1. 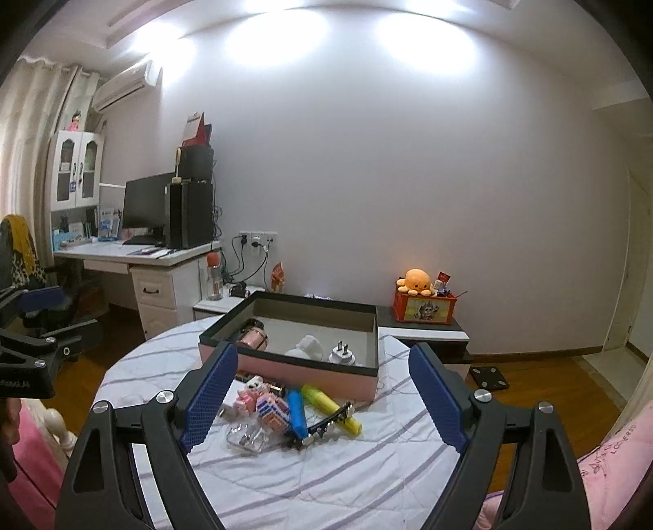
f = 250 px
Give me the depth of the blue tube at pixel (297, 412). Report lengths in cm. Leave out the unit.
26.7
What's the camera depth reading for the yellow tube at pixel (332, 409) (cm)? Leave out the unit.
29.2
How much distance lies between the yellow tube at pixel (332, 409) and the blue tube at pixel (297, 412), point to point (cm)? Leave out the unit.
4.9
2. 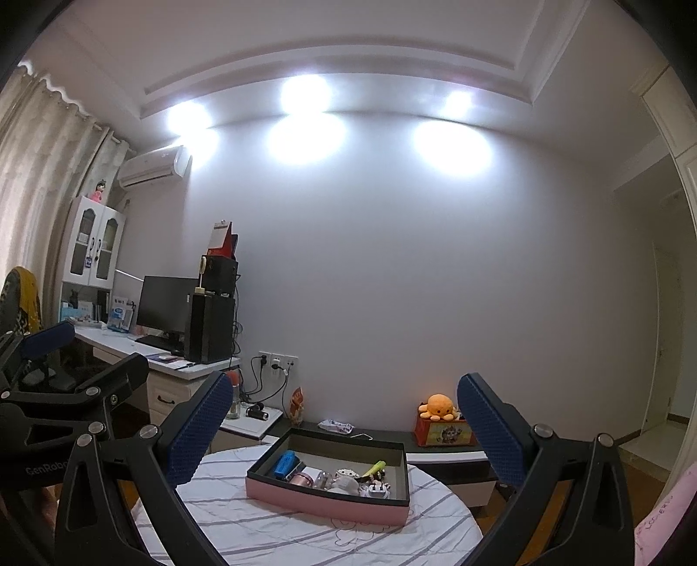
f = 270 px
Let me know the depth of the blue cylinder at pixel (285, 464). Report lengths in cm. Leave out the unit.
45.2
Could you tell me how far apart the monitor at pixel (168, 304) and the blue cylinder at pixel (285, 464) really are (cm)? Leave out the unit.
146.2
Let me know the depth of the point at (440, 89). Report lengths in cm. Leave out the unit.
131.3
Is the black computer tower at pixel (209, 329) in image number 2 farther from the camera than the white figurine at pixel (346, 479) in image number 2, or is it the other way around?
black computer tower
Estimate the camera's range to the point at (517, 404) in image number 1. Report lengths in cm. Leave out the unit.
105.1
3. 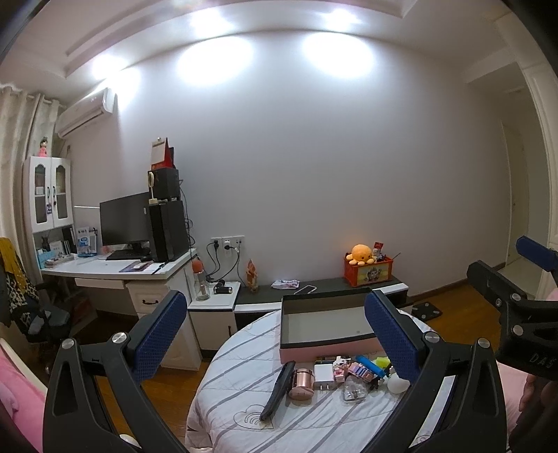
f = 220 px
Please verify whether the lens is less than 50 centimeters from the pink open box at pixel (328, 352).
yep
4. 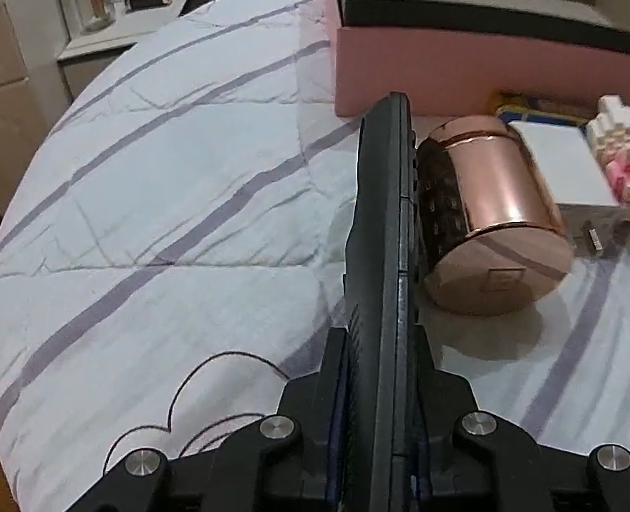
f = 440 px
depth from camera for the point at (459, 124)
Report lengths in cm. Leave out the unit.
13.5
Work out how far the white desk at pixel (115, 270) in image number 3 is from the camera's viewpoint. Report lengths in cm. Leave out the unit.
105.2
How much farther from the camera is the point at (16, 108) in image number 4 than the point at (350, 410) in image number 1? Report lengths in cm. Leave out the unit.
50.5
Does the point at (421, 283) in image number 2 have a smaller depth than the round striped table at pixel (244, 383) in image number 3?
nope
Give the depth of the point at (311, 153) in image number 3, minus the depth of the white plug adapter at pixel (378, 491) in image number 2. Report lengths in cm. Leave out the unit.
109.5
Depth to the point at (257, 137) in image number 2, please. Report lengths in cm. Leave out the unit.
171.6
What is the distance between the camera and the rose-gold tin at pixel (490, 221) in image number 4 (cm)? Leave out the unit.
11.0
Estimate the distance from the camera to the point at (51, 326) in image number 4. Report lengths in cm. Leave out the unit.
13.2
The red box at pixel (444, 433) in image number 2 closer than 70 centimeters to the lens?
nope
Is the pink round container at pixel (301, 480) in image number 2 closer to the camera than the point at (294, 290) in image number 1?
yep
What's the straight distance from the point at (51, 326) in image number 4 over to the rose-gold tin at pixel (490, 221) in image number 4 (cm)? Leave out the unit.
14.4
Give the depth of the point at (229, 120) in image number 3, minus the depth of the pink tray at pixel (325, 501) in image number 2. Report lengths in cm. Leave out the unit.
105.9
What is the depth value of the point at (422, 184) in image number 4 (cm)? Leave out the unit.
13.3
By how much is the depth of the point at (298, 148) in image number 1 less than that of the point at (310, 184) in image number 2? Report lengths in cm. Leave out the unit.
31.4
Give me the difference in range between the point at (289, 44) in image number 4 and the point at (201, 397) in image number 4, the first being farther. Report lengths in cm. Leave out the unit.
12.6
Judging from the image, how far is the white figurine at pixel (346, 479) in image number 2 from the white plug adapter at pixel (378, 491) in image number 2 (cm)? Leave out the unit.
6.1
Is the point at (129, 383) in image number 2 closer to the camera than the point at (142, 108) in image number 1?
yep
